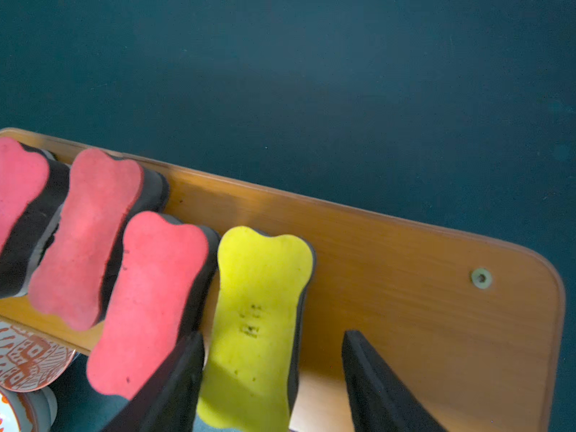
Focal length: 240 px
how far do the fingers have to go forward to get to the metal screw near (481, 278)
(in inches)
0.7 inches
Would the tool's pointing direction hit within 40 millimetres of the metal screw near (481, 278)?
no
